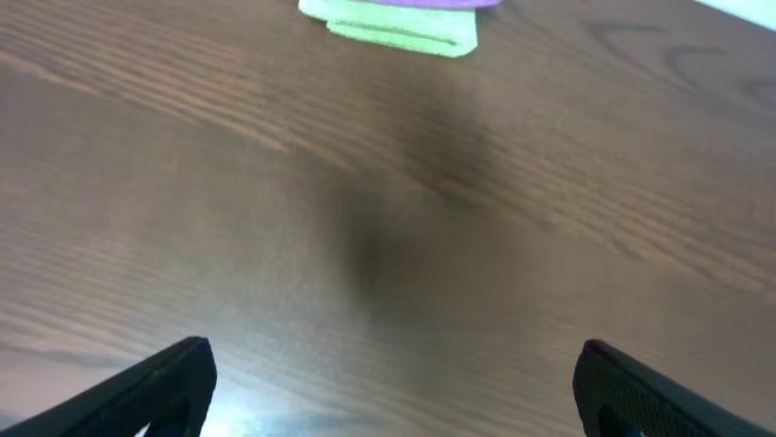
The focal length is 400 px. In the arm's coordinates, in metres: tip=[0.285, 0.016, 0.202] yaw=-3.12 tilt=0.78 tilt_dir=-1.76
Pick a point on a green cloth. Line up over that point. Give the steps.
Green cloth: pixel (427, 30)
Going straight down, the gripper lands at: (332, 347)
Error right in the image ≈ 0.069 m
Error up in the image ≈ 0.274 m
Image right, in the arm's axes = (cos(yaw), sin(yaw)) = (cos(-3.12), sin(-3.12)) = (-1.000, -0.022)
Image up, in the arm's axes = (-sin(yaw), cos(yaw)) = (0.022, -1.000)
Move = error right × image right + error up × image up = 0.069 × (-1.000, -0.022) + 0.274 × (0.022, -1.000) = (-0.063, -0.276) m
Target = tip + move = (0.285, 0.016) + (-0.063, -0.276) = (0.222, -0.260) m
Distance to move = √((-0.063)² + (-0.276)²) = 0.283 m
Already lined up (within 0.02 m)? 0.283 ≥ 0.02, so no
